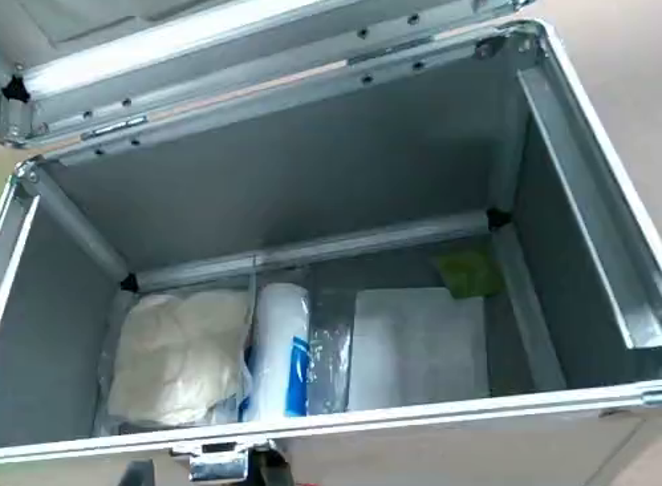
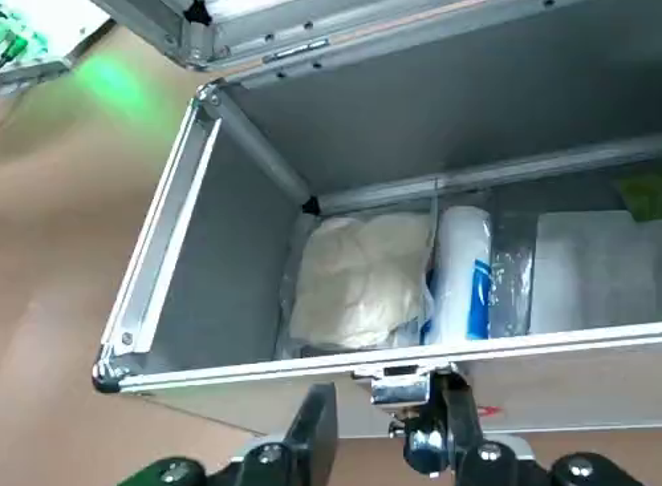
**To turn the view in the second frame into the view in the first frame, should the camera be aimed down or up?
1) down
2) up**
2

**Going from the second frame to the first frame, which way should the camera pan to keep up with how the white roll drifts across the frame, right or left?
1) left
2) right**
1

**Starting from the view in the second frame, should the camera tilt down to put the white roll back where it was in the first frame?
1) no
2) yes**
1

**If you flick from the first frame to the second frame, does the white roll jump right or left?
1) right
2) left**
1

